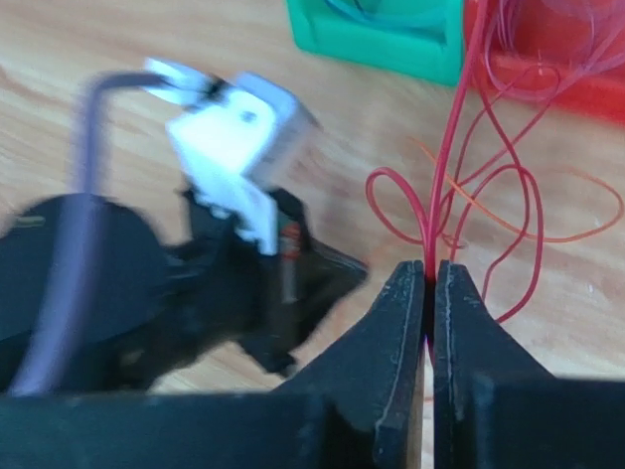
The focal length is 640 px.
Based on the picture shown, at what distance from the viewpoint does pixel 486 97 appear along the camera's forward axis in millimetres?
384

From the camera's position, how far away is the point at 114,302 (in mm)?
227

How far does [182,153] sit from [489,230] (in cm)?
19.9

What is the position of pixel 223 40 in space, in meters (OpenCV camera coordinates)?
(-0.066, -0.148, 0.498)

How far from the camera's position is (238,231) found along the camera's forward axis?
319mm

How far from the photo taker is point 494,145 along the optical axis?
15.80 inches

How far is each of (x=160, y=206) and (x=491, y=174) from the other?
0.251m

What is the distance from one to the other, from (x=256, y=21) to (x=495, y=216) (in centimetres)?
23.3

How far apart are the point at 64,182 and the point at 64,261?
0.348 metres

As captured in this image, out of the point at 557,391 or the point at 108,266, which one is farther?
the point at 108,266

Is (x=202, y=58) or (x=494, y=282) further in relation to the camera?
(x=202, y=58)

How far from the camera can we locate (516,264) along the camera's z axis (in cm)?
39.0

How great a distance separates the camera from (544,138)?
1.272 feet

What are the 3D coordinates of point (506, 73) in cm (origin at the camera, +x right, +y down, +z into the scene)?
(11.3, -9.5, 35.8)

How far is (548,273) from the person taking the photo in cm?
38.1

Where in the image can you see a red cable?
(446, 146)

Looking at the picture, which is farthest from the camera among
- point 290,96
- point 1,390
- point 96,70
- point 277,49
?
point 96,70

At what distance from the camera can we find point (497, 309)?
1.290 ft
